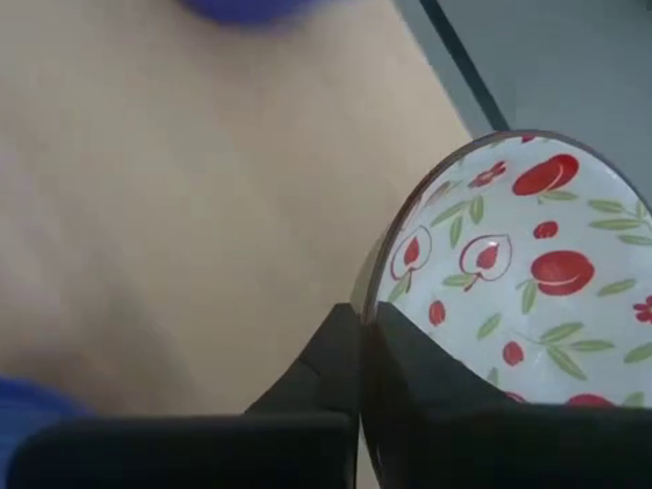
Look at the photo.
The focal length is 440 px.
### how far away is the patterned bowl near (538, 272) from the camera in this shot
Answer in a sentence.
The z-distance from the camera to the patterned bowl near (538, 272) is 5.6 in.

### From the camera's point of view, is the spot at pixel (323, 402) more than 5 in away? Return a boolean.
False

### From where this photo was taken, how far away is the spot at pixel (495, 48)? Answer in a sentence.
Judging by eye, the spot at pixel (495, 48) is 61.0 in from the camera.

